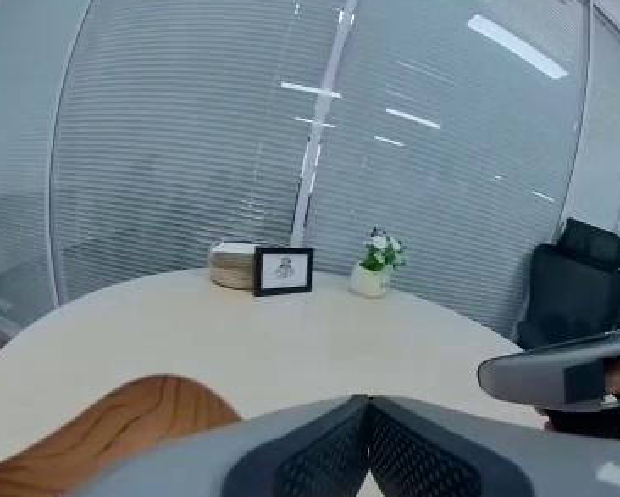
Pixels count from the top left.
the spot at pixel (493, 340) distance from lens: 50 cm
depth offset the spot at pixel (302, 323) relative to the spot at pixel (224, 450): 43 cm
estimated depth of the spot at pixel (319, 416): 8 cm
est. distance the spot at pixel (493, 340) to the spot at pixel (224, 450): 66 cm
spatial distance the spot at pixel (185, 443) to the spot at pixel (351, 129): 87 cm
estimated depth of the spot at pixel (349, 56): 75 cm
